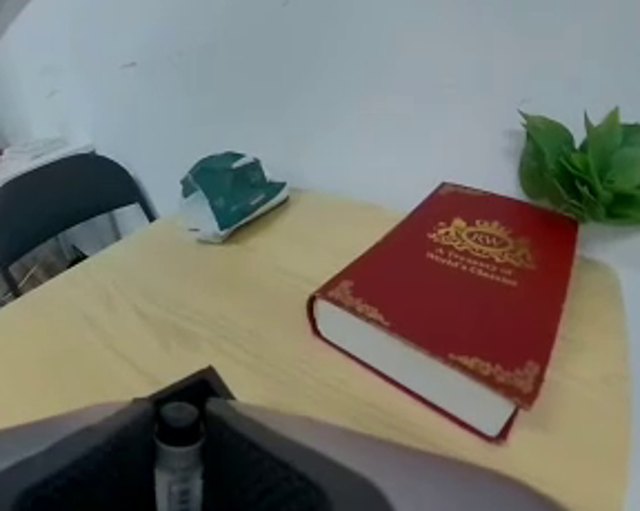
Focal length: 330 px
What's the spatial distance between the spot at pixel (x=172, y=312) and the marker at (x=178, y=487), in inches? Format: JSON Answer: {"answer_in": 10.3}
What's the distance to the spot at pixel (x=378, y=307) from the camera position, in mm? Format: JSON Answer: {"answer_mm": 278}
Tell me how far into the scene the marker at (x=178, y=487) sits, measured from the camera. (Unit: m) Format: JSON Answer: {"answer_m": 0.097}
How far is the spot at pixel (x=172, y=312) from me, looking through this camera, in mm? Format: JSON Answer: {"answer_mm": 333}
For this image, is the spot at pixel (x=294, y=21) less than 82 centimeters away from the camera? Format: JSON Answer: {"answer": true}
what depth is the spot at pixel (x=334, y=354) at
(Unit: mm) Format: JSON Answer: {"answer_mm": 301}
